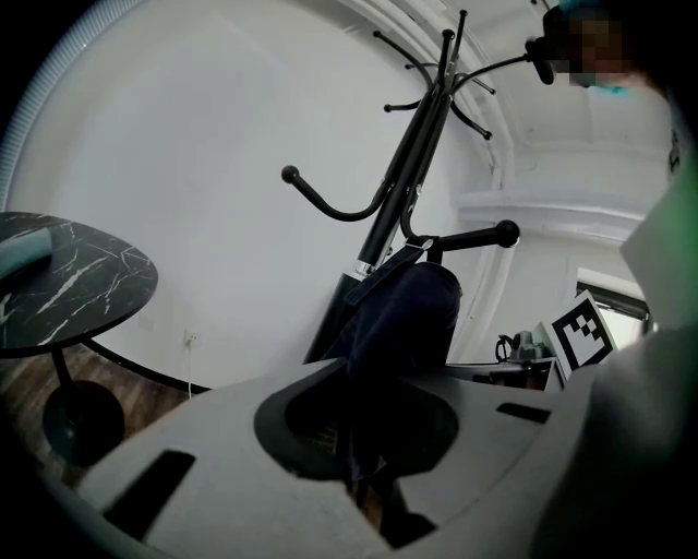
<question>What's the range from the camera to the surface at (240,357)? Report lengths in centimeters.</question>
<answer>Estimated at 74.0 centimeters.</answer>
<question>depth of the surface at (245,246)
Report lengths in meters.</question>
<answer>The camera is 0.652 meters from the surface at (245,246).</answer>
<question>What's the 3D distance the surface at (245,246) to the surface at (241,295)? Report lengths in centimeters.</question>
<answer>About 23.0 centimeters, straight-line.</answer>
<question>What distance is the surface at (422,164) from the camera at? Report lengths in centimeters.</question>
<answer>The depth is 17.7 centimeters.</answer>
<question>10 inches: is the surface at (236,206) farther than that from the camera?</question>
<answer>yes</answer>
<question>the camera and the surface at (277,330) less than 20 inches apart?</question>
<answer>no</answer>
